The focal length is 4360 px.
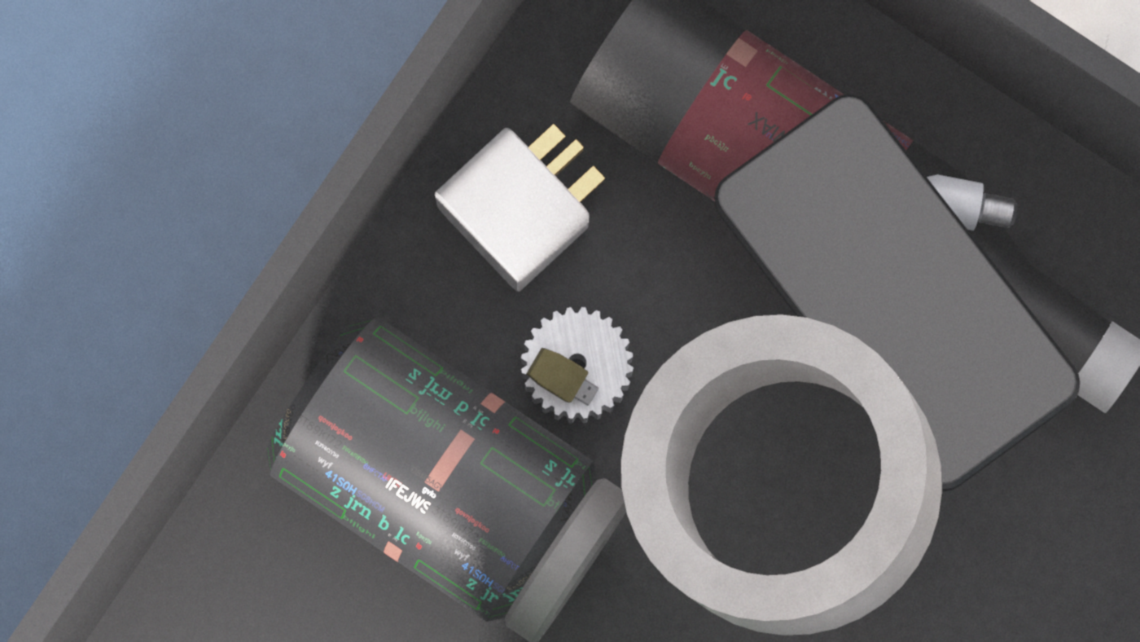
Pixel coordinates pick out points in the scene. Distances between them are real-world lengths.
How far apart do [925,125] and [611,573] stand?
21.0 centimetres

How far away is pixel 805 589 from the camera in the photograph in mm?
1509

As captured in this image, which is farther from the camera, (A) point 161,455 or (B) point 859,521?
(B) point 859,521

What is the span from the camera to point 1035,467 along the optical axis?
165.5 cm

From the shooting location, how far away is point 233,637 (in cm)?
164.6

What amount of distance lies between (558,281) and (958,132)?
6.45 inches

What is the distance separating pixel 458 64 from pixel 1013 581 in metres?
0.288

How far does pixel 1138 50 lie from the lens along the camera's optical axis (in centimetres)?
167.5

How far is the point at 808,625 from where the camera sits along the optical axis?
1.531 metres

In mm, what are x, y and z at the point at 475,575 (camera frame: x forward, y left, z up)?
(1588, 35, -93)

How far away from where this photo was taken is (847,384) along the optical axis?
1.518m

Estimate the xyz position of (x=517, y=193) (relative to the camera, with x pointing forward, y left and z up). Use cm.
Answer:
(162.1, 2.0, 4.7)

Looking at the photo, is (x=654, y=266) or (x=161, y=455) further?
(x=654, y=266)

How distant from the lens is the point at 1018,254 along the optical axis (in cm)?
162.3

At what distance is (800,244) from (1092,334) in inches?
4.76

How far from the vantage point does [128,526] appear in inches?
61.10
